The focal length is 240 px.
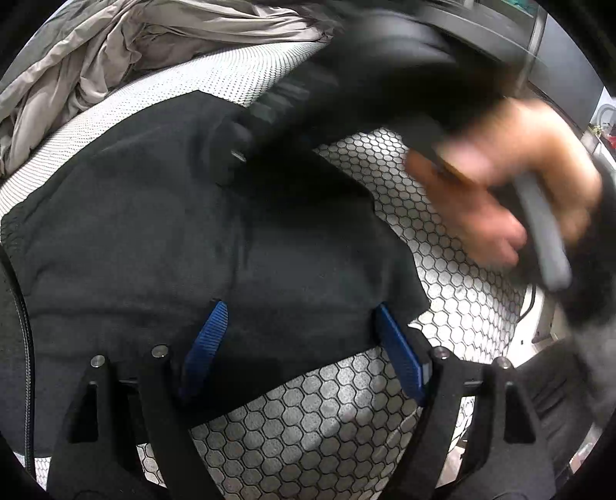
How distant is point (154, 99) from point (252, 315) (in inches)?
14.49

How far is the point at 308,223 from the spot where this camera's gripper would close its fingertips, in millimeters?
50

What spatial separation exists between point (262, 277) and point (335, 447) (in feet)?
0.335

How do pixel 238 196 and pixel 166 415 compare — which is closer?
pixel 166 415

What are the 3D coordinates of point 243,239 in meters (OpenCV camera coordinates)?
(-0.034, -0.003, 0.135)

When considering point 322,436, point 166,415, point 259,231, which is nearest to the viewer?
point 166,415

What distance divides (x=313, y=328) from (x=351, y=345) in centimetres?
2.2

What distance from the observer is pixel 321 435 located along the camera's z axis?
3.65 inches

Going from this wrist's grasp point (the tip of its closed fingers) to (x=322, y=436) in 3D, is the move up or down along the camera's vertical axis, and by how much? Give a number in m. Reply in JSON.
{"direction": "down", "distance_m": 0.064}

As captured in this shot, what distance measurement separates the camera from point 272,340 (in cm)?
10.8

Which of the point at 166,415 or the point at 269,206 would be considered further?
the point at 269,206

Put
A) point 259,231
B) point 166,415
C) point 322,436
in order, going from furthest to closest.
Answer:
point 259,231 → point 322,436 → point 166,415

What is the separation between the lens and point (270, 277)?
12.3 cm

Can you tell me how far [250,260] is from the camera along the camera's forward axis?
0.418 ft

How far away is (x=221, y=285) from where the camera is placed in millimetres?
119

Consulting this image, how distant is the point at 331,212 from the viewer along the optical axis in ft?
0.493

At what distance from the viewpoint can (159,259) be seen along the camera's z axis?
11.8 cm

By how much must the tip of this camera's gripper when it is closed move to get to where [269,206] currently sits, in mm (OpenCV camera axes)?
(-21, -59, 18)

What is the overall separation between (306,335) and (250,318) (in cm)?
2.9

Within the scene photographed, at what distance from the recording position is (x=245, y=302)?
11.5cm

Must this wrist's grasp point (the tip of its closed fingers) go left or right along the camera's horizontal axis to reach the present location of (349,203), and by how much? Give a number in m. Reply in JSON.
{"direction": "right", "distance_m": 0.031}

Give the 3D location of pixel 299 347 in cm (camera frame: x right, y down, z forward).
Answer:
(-0.2, 5.1, 10.9)

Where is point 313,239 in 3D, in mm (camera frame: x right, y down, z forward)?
(6, -3, 139)

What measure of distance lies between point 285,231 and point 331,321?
0.191ft

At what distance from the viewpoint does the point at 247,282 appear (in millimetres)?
120

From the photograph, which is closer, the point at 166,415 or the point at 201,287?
the point at 166,415

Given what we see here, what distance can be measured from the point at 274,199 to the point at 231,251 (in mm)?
45
